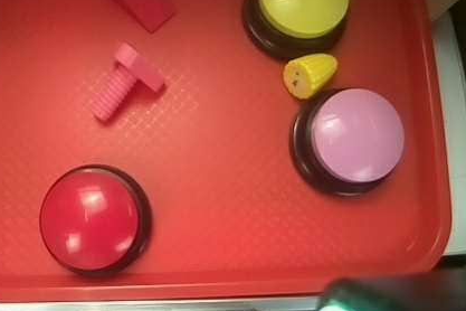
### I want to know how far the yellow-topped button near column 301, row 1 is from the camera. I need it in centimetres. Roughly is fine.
In camera coordinates, the yellow-topped button near column 301, row 1 has a depth of 28 cm.

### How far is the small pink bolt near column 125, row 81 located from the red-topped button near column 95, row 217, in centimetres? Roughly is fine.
distance from the small pink bolt near column 125, row 81 to the red-topped button near column 95, row 217 is roughly 11 cm

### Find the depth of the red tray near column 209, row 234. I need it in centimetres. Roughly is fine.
Seen from the camera, the red tray near column 209, row 234 lies at a depth of 29 cm.

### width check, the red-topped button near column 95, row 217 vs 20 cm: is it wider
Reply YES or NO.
NO

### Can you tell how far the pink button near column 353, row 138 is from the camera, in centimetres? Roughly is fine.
In this image, the depth of the pink button near column 353, row 138 is roughly 27 cm.

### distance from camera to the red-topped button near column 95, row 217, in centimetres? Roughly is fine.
The distance between the lens and the red-topped button near column 95, row 217 is 26 cm.

